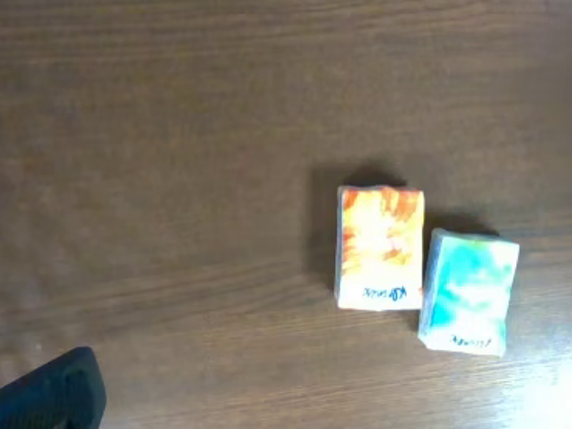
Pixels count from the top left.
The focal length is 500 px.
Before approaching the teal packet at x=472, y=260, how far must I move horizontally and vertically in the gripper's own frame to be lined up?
right by 0.074 m; down by 0.102 m

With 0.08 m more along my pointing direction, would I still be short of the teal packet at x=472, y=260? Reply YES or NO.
YES

